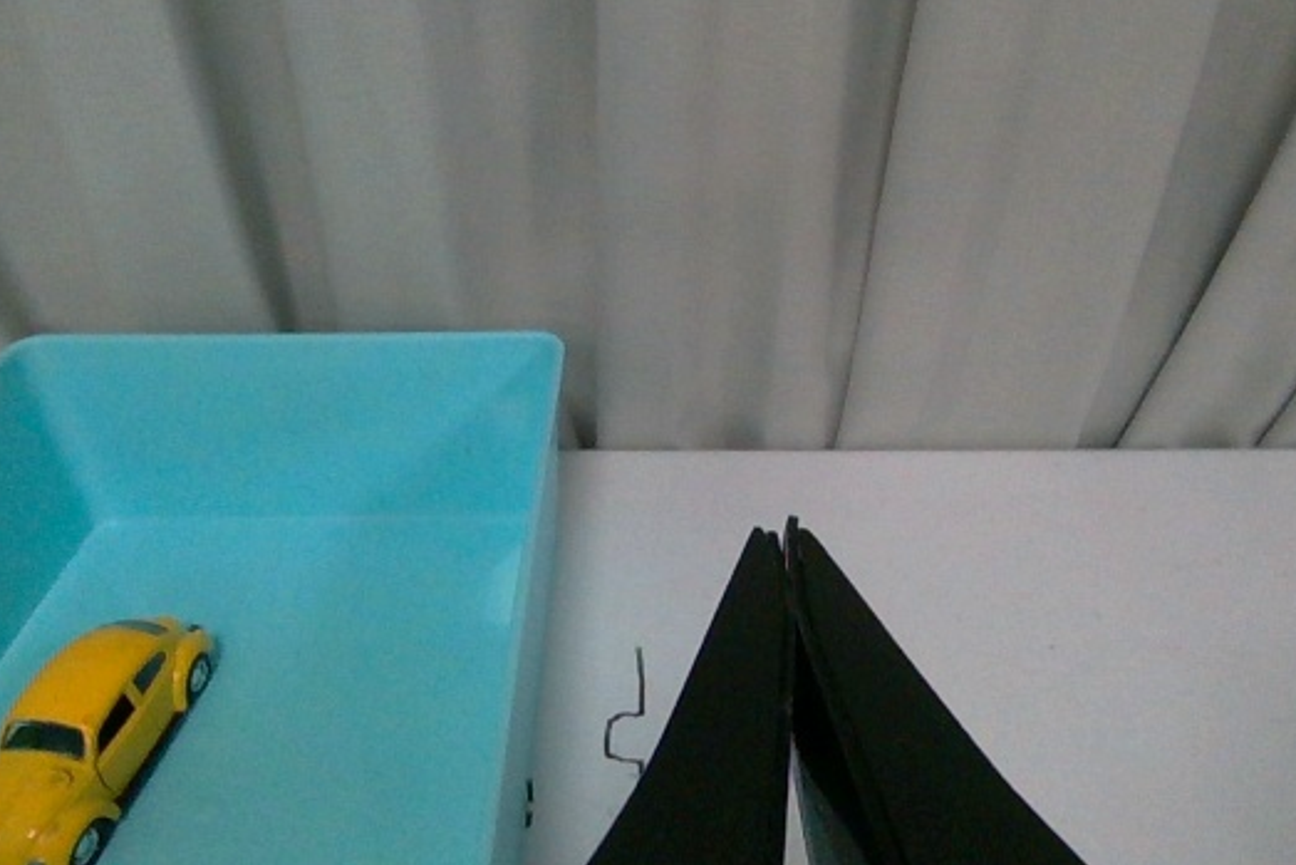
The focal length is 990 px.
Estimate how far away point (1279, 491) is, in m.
0.516
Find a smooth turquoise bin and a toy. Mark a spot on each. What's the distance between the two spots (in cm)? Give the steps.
Smooth turquoise bin: pixel (335, 499), depth ≈ 47.6 cm
Toy: pixel (26, 834), depth ≈ 31.4 cm
Gap across the image ≈ 9.1 cm
Depth gap = 47.6 − 31.4 = 16.2 cm
Straight-line distance = √(gap across the image² + depth gap²) = √(9.1² + 16.2²) = 18.6 cm
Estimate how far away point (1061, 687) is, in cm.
41.3
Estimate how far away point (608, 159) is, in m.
0.417
